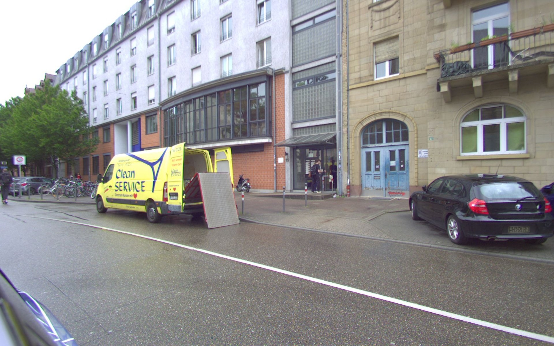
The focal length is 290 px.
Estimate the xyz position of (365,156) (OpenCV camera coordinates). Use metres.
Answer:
(4.63, -0.76, 14.32)

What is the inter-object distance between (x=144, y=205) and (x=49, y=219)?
3.78 metres

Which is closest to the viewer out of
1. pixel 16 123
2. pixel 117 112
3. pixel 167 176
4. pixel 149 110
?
pixel 167 176

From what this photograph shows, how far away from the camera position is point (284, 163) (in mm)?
17228

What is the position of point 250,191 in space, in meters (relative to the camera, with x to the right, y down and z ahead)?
(-1.45, 1.24, 19.04)

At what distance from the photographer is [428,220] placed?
860 cm

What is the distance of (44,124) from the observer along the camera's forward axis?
30.3 metres

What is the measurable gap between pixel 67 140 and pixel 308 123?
34094 millimetres

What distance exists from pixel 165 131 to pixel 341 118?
16.9 m

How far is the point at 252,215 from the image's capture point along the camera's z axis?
10350 millimetres

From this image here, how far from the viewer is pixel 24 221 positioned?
1001 centimetres

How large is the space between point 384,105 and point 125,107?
27919 mm

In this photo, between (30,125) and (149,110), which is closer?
(149,110)

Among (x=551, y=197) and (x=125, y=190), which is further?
(x=125, y=190)

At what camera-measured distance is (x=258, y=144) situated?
18569 mm

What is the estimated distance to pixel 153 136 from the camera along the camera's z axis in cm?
2724

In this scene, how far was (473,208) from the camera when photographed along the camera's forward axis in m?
5.69

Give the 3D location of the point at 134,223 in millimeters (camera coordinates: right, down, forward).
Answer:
(-4814, 1742, 10031)

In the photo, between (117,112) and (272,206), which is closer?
(272,206)

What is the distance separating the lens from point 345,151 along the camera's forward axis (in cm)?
1473

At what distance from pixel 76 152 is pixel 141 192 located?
101 feet

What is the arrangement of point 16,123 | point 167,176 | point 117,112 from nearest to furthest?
1. point 167,176
2. point 117,112
3. point 16,123

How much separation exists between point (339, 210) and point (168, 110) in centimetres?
1874
